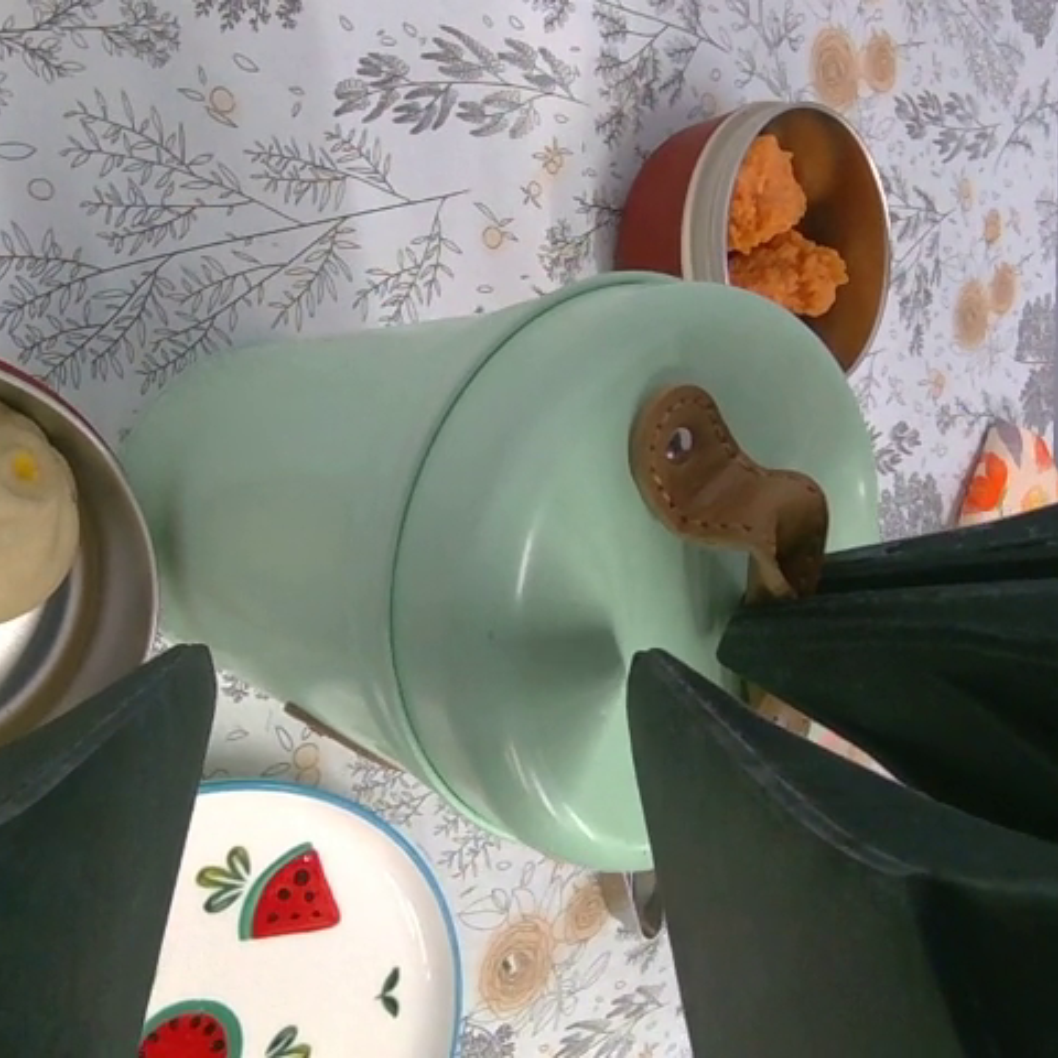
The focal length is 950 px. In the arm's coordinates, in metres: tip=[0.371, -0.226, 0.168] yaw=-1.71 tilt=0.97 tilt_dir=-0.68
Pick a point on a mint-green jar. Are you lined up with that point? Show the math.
Mint-green jar: at (426, 571)
Going straight down, the gripper lands at: (420, 658)
Error right in the image ≈ 0.000 m
Error up in the image ≈ 0.014 m
Image right, in the arm's axes = (cos(yaw), sin(yaw)) = (cos(-1.71), sin(-1.71)) = (-0.139, -0.990)
Image up, in the arm's axes = (-sin(yaw), cos(yaw)) = (0.990, -0.139)
Move = error right × image right + error up × image up = 0.000 × (-0.139, -0.990) + 0.014 × (0.990, -0.139) = (0.014, -0.002) m
Target = tip + move = (0.371, -0.226) + (0.014, -0.002) = (0.385, -0.228) m
Distance to move = √(0.014² + (-0.002)²) = 0.014 m
Lined up (within 0.02 m)? 0.014 < 0.02, so yes
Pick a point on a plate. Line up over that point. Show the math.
Plate: at (309, 968)
Going straight down, the gripper lands at: (420, 658)
Error right in the image ≈ 0.064 m (as if seen from straight overhead; perspective puts the point's pixel left of the landing spot)
Error up in the image ≈ -0.142 m
Image right, in the arm's axes = (cos(yaw), sin(yaw)) = (cos(-1.71), sin(-1.71)) = (-0.139, -0.990)
Image up, in the arm's axes = (-sin(yaw), cos(yaw)) = (0.990, -0.139)
Move = error right × image right + error up × image up = 0.064 × (-0.139, -0.990) + (-0.142) × (0.990, -0.139) = (-0.149, -0.044) m
Target = tip + move = (0.371, -0.226) + (-0.149, -0.044) = (0.222, -0.270) m
Distance to move = √((-0.149)² + (-0.044)²) = 0.155 m
Lined up before the move (within 0.02 m)? 0.155 ≥ 0.02, so no
